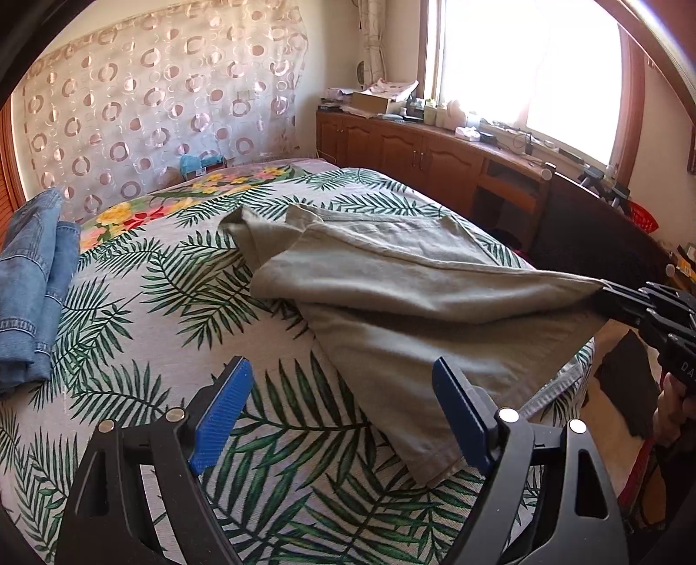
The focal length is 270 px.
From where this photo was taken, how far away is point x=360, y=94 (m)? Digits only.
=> 1.50
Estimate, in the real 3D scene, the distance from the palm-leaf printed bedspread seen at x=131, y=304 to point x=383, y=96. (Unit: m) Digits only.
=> 1.87
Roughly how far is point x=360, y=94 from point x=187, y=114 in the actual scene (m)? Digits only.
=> 1.21
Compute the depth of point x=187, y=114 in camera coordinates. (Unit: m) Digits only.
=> 1.32
